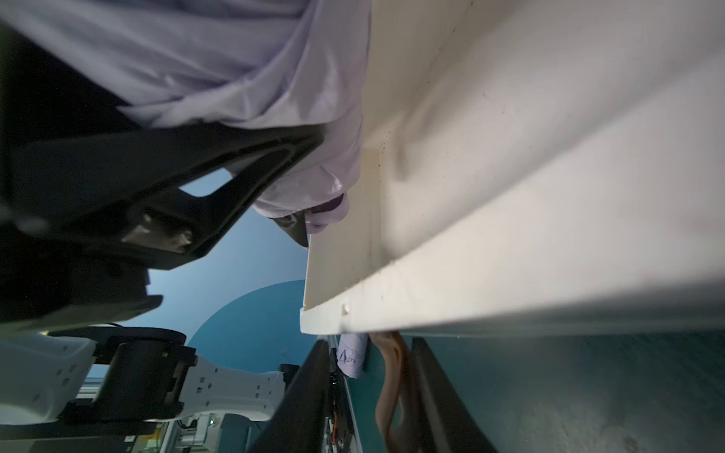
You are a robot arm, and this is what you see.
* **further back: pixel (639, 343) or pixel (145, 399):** pixel (145, 399)
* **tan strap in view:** true
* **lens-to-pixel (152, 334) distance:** 30 cm
